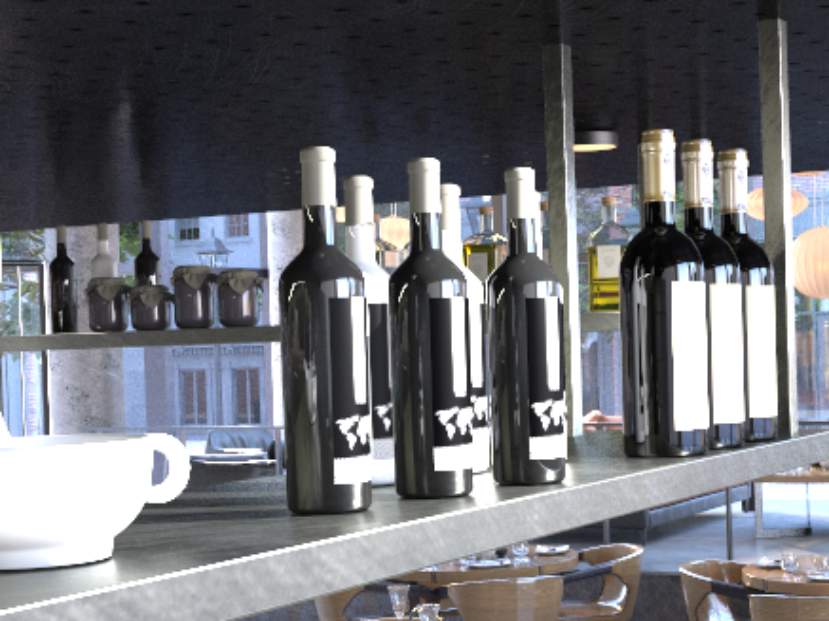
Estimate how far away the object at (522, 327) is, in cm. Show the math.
Endpoints: (522, 166), (532, 485)
Real size ~ 31.0 cm
Size in the image = sqrt((532 - 522)**2 + (485 - 166)**2) = 319 px
Focal length ~ 1680 px
Depth = focal length * real size / size in the image = 1680 * 31.0 / 319 = 163.3 cm
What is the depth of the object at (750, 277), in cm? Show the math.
Endpoints: (735, 147), (769, 440)
Real size ~ 38.3 cm
Size in the image = sqrt((769 - 735)**2 + (440 - 147)**2) = 295 px
Depth = focal length * real size / size in the image = 1680 * 38.3 / 295 = 218.1 cm
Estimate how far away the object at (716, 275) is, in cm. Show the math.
Endpoints: (700, 138), (734, 447)
Real size ~ 38.4 cm
Size in the image = sqrt((734 - 700)**2 + (447 - 138)**2) = 311 px
Depth = focal length * real size / size in the image = 1680 * 38.4 / 311 = 207.4 cm
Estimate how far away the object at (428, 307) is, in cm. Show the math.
Endpoints: (411, 159), (430, 499)
Real size ~ 30.8 cm
Size in the image = sqrt((430 - 411)**2 + (499 - 159)**2) = 341 px
Depth = focal length * real size / size in the image = 1680 * 30.8 / 341 = 151.7 cm
